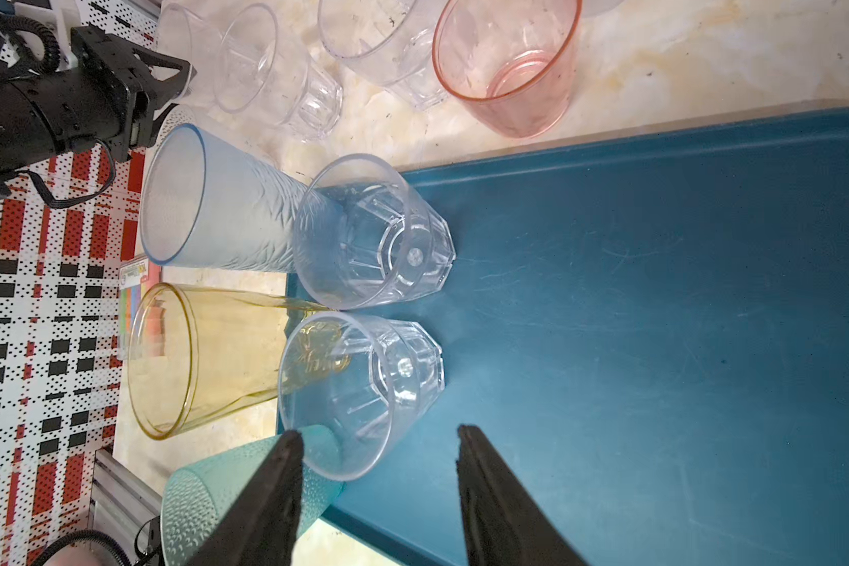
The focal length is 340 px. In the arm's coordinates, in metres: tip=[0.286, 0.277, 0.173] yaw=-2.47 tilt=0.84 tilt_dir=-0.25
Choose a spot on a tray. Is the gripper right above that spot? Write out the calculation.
Tray: pixel (643, 315)
Spot straight below the gripper: (514, 384)
Offset right in the image ≈ 0.071 m
Offset up in the image ≈ 0.041 m
Image right, in the arm's axes = (cos(yaw), sin(yaw)) = (cos(-2.47), sin(-2.47)) = (-0.783, -0.622)
Image up, in the arm's axes = (-sin(yaw), cos(yaw)) = (0.622, -0.783)
Move = offset right × image right + offset up × image up = 0.071 × (-0.783, -0.622) + 0.041 × (0.622, -0.783) = (-0.030, -0.076) m
Target = tip + move = (0.286, 0.277) + (-0.030, -0.076) = (0.256, 0.201) m
Length of the move = √((-0.030)² + (-0.076)²) = 0.082 m
Lined up (within 0.02 m)? 0.082 ≥ 0.02, so no
